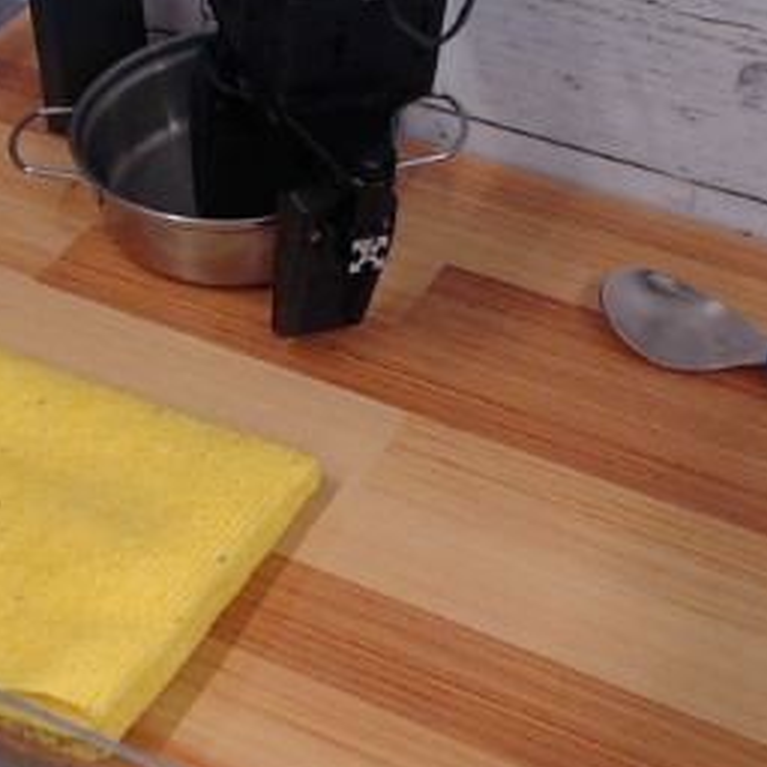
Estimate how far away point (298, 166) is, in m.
0.485
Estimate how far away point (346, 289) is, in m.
0.500
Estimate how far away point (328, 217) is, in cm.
46.7
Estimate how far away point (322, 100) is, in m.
0.476
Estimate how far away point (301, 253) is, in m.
0.473
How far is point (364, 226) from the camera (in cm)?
46.6
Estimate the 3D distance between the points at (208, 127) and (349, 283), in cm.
6.5
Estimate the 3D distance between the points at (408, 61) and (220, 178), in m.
0.079
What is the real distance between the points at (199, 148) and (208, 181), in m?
0.011
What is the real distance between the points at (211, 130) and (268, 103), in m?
0.048
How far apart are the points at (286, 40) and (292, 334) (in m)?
0.081
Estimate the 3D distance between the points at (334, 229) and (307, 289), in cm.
2.0
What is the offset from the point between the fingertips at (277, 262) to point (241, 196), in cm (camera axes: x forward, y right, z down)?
1.3, -1.2, -2.1
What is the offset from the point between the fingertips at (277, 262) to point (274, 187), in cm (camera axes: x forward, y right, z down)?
1.7, -0.2, -2.4
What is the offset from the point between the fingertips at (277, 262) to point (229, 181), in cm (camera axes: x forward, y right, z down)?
0.8, -1.5, -2.5
